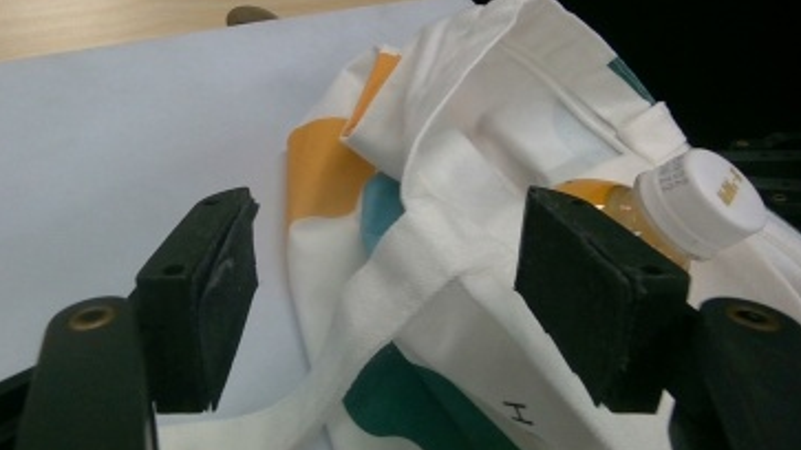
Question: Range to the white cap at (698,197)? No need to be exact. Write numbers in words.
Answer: fourteen centimetres

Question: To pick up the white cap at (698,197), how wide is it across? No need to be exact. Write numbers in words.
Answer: three centimetres

